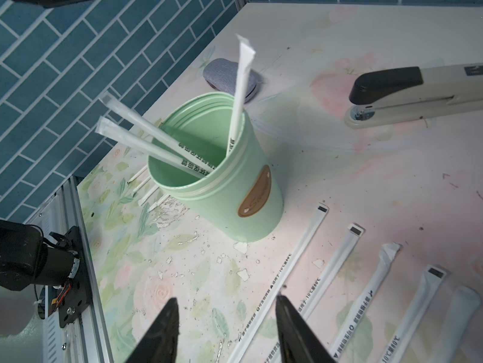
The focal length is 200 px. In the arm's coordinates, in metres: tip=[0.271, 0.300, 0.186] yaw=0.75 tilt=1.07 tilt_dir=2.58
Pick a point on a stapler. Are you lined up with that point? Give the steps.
Stapler: pixel (409, 93)
Going straight down, the gripper lands at: (288, 316)
Error right in the picture ≈ 0.177 m
Error up in the picture ≈ 0.207 m
Picture right, in the arm's axes = (cos(yaw), sin(yaw)) = (cos(0.75), sin(0.75)) = (0.732, 0.682)
Picture up, in the arm's axes = (-sin(yaw), cos(yaw)) = (-0.682, 0.732)
Move = error right × picture right + error up × picture up = 0.177 × (0.732, 0.682) + 0.207 × (-0.682, 0.732) = (-0.012, 0.272) m
Target = tip + move = (0.271, 0.300) + (-0.012, 0.272) = (0.259, 0.572) m
Length of the move = √((-0.012)² + 0.272²) = 0.272 m
Lined up (within 0.02 m)? 0.272 ≥ 0.02, so no
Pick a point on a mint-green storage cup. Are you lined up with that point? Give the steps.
Mint-green storage cup: pixel (236, 197)
Going straight down, the gripper lands at: (288, 316)
Error right in the picture ≈ -0.014 m
Error up in the picture ≈ 0.087 m
Picture right, in the arm's axes = (cos(yaw), sin(yaw)) = (cos(0.75), sin(0.75)) = (0.732, 0.682)
Picture up, in the arm's axes = (-sin(yaw), cos(yaw)) = (-0.682, 0.732)
Move = error right × picture right + error up × picture up = -0.014 × (0.732, 0.682) + 0.087 × (-0.682, 0.732) = (-0.070, 0.054) m
Target = tip + move = (0.271, 0.300) + (-0.070, 0.054) = (0.201, 0.354) m
Length of the move = √((-0.070)² + 0.054²) = 0.088 m
Lined up (within 0.02 m)? 0.088 ≥ 0.02, so no
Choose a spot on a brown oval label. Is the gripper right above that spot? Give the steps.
Brown oval label: pixel (254, 202)
Going straight down, the gripper lands at: (288, 316)
Error right in the picture ≈ -0.005 m
Error up in the picture ≈ 0.093 m
Picture right, in the arm's axes = (cos(yaw), sin(yaw)) = (cos(0.75), sin(0.75)) = (0.732, 0.682)
Picture up, in the arm's axes = (-sin(yaw), cos(yaw)) = (-0.682, 0.732)
Move = error right × picture right + error up × picture up = -0.005 × (0.732, 0.682) + 0.093 × (-0.682, 0.732) = (-0.067, 0.065) m
Target = tip + move = (0.271, 0.300) + (-0.067, 0.065) = (0.204, 0.365) m
Length of the move = √((-0.067)² + 0.065²) = 0.093 m
Lined up (within 0.02 m)? 0.093 ≥ 0.02, so no
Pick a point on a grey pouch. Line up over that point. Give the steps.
Grey pouch: pixel (220, 72)
Going straight down, the gripper lands at: (288, 316)
Error right in the picture ≈ -0.068 m
Error up in the picture ≈ 0.419 m
Picture right, in the arm's axes = (cos(yaw), sin(yaw)) = (cos(0.75), sin(0.75)) = (0.732, 0.682)
Picture up, in the arm's axes = (-sin(yaw), cos(yaw)) = (-0.682, 0.732)
Move = error right × picture right + error up × picture up = -0.068 × (0.732, 0.682) + 0.419 × (-0.682, 0.732) = (-0.336, 0.260) m
Target = tip + move = (0.271, 0.300) + (-0.336, 0.260) = (-0.065, 0.560) m
Length of the move = √((-0.336)² + 0.260²) = 0.425 m
Lined up before the move (within 0.02 m)? 0.425 ≥ 0.02, so no
